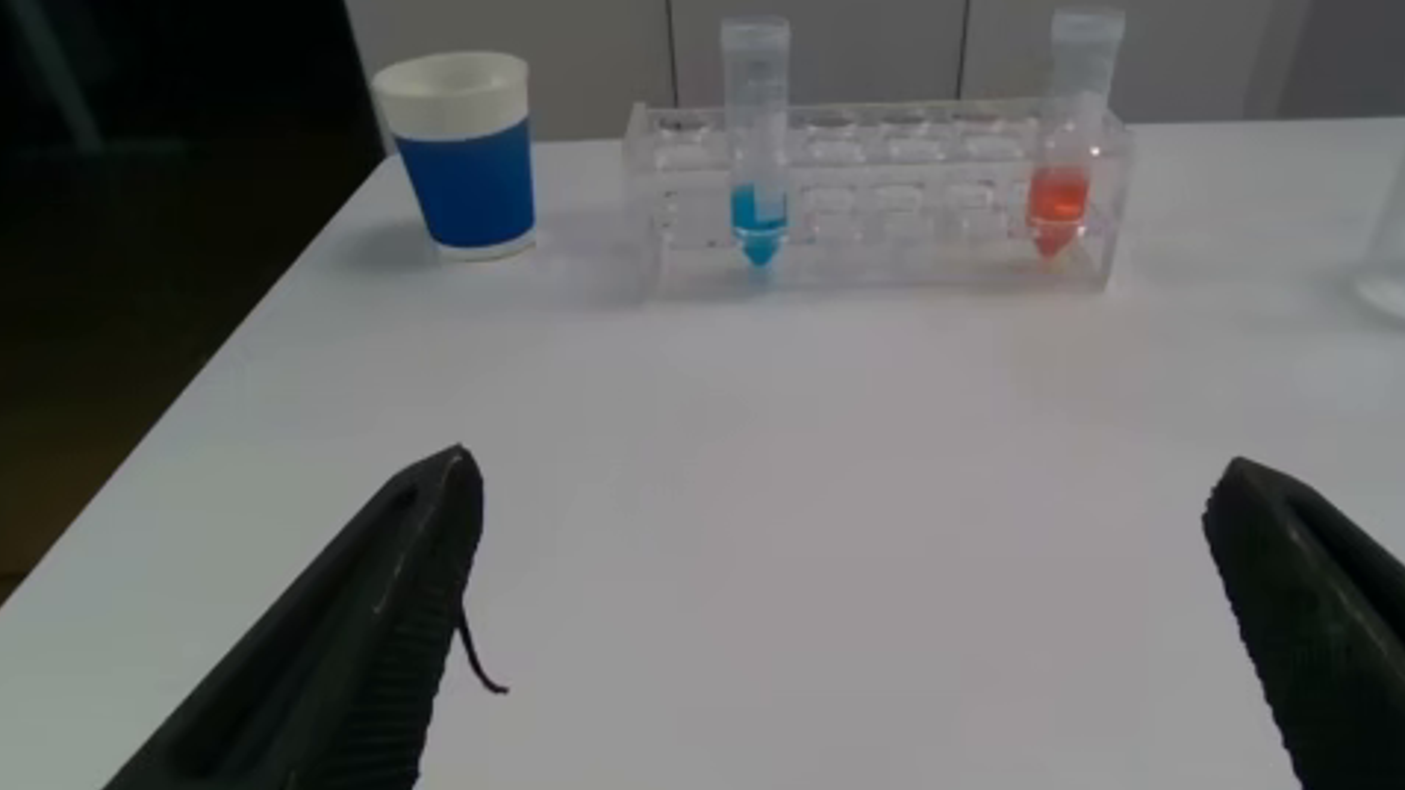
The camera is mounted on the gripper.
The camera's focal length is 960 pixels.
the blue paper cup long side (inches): 4
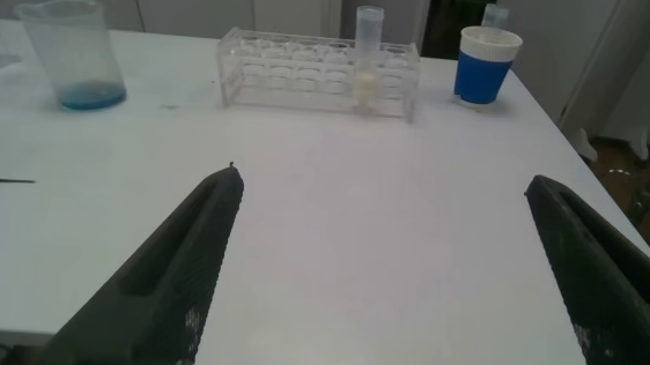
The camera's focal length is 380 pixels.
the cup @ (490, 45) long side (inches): 4
